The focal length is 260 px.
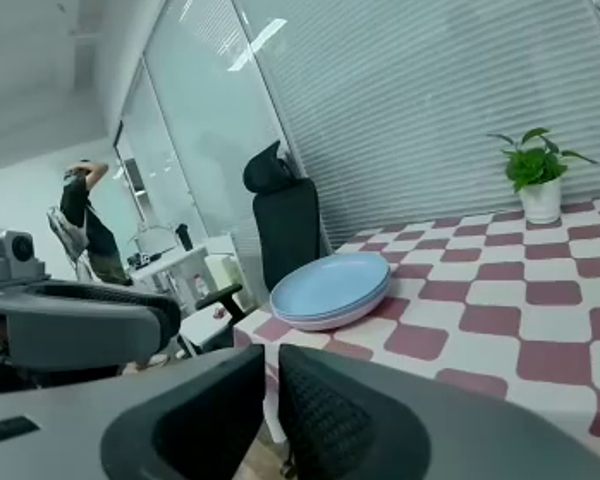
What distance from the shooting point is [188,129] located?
59.50 inches

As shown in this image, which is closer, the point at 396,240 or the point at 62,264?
the point at 396,240

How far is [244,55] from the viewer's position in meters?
0.969

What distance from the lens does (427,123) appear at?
699 mm

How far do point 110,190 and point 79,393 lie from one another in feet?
13.198

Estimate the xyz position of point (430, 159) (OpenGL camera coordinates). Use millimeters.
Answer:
(407, 241, -743)

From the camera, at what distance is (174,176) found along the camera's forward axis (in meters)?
1.898

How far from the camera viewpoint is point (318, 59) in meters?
0.804

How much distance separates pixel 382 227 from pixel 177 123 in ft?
4.991

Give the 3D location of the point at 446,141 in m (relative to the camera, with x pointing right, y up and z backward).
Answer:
(0.436, 0.279, -0.689)

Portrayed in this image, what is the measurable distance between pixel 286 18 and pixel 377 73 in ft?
1.448

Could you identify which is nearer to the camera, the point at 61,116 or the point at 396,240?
the point at 396,240

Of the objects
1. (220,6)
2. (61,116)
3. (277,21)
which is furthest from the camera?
(61,116)

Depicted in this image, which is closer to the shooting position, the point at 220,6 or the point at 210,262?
the point at 220,6

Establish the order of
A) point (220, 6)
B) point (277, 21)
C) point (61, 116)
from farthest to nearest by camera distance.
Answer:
point (61, 116) → point (220, 6) → point (277, 21)

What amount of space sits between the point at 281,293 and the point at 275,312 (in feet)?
0.276

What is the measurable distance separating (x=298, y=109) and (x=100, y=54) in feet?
10.031

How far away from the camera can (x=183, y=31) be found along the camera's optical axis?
114.4 cm

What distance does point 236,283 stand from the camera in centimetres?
139.8

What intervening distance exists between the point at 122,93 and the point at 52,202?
6.128 ft

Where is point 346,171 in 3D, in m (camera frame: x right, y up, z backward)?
(0.178, 0.257, -0.953)

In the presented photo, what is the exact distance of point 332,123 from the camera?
89.7 centimetres

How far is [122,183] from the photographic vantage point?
10.333 feet
